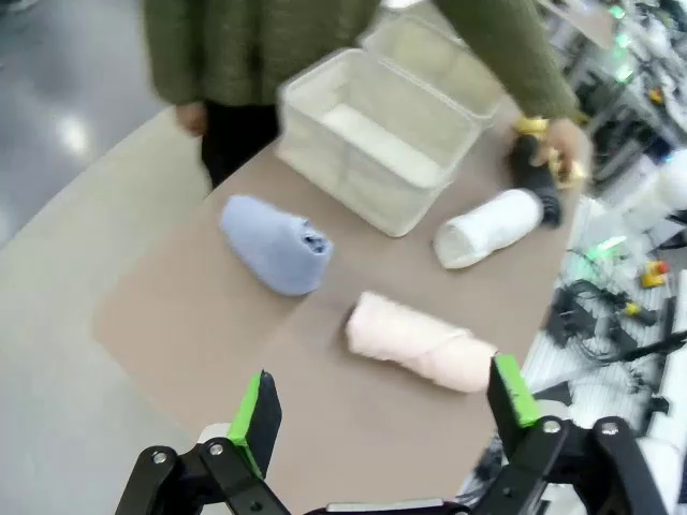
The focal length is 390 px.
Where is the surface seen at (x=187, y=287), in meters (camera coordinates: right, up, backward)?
(-0.227, -0.036, -0.543)

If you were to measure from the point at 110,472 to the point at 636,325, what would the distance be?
68.83 inches

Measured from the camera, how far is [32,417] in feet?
3.435

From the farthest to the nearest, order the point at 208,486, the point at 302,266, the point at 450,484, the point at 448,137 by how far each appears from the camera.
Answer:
the point at 448,137
the point at 450,484
the point at 302,266
the point at 208,486

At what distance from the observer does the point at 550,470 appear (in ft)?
0.256

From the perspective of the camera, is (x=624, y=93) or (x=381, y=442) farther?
(x=624, y=93)

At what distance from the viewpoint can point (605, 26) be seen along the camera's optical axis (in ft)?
5.871

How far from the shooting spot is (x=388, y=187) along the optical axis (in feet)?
1.846

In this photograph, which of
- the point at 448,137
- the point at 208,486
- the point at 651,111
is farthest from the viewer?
the point at 651,111

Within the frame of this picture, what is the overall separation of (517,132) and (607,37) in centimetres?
178.2

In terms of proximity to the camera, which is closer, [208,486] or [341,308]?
[208,486]

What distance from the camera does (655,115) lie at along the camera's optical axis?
1.646 meters

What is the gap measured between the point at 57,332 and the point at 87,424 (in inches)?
14.77

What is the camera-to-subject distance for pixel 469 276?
0.651 m

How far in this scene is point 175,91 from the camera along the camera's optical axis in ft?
2.084

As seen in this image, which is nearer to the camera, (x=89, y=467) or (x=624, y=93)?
(x=89, y=467)

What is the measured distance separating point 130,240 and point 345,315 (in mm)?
1231

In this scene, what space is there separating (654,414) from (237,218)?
42.50 inches

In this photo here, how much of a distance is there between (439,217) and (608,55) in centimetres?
239.1

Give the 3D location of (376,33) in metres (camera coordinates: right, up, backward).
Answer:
(0.071, 0.464, -0.695)

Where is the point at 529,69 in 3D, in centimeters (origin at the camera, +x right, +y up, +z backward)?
(30.1, 30.9, -51.9)

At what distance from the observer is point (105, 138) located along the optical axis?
1.633m

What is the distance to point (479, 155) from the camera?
789 mm
